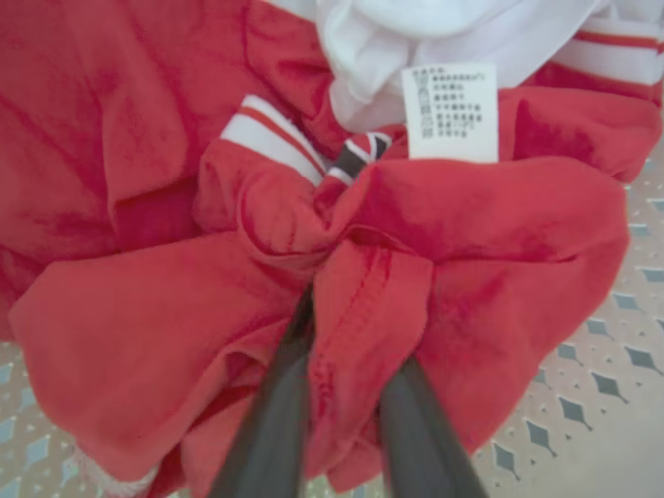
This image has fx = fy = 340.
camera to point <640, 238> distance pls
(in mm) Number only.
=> 98
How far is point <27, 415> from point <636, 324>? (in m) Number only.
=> 0.201
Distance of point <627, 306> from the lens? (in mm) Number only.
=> 92
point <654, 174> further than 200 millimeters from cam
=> no
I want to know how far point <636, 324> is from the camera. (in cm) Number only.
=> 8.9
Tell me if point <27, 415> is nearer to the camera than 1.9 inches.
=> no
